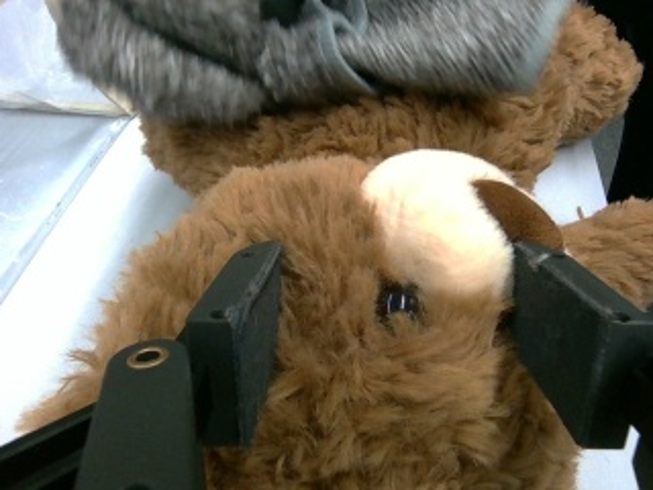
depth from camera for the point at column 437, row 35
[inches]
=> 6.1
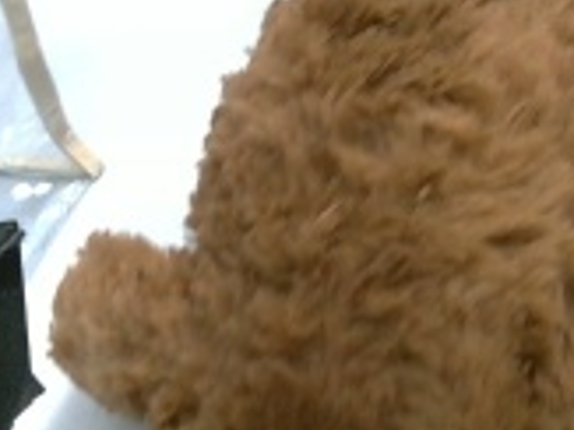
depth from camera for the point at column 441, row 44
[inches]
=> 5.9
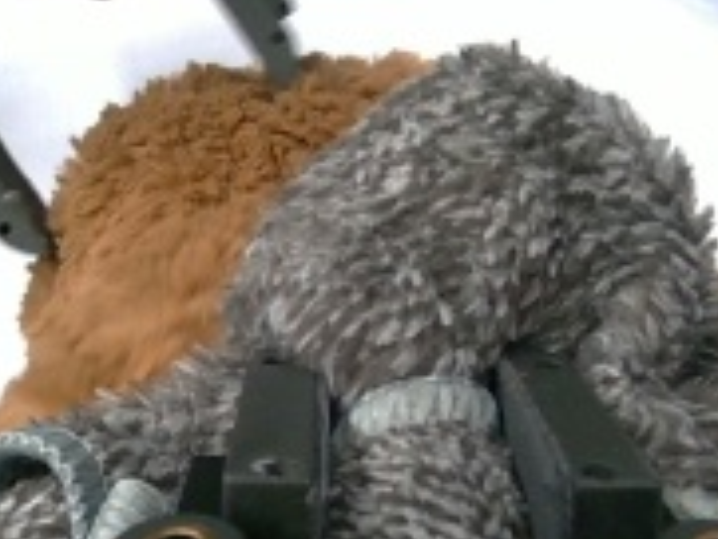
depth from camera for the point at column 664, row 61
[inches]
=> 12.7
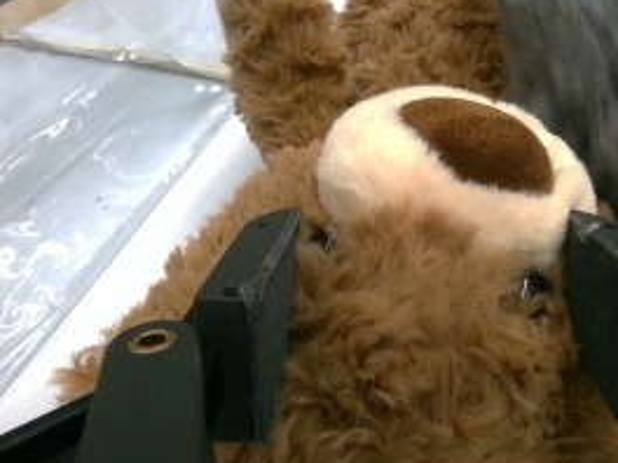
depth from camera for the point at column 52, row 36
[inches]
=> 14.8
